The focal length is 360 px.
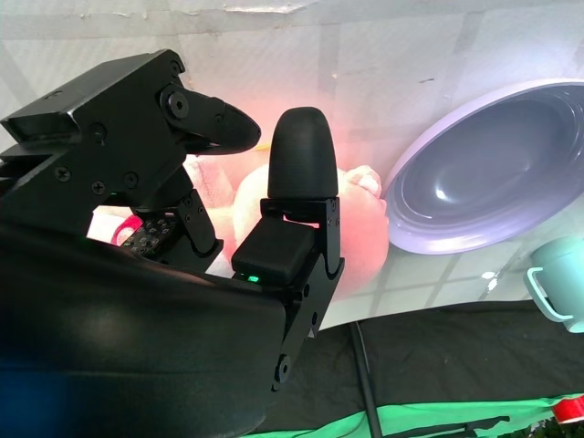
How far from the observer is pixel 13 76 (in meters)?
0.191

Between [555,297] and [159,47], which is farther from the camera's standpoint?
[555,297]

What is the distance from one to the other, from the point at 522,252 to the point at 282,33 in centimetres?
42.0

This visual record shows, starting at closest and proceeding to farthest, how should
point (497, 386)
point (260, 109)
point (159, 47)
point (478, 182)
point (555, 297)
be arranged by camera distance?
point (159, 47) < point (260, 109) < point (478, 182) < point (555, 297) < point (497, 386)

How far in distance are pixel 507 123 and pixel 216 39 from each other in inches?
8.86

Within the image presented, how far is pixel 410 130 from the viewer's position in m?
0.273

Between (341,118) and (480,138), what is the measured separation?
4.72 inches

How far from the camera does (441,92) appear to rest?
25.1cm

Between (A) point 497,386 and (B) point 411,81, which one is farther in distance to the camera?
(A) point 497,386

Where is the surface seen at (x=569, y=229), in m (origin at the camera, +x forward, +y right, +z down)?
(0.439, 0.340, 0.009)

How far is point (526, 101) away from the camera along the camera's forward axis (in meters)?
0.259

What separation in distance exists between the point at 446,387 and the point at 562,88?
0.775 m

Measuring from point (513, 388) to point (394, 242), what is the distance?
0.766 meters

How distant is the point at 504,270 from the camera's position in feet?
1.621

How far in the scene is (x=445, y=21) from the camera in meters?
0.212

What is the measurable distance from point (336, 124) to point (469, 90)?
0.098 meters

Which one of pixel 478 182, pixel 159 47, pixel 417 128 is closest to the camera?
pixel 159 47

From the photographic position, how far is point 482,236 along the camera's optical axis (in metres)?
0.348

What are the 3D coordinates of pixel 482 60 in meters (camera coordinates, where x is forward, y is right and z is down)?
(0.237, 0.125, -0.107)

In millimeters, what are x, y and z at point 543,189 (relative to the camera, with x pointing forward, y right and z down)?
(324, 226, -30)

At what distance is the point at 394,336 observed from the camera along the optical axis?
89.3cm

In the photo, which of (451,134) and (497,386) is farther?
(497,386)

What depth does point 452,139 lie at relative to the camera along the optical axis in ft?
0.919
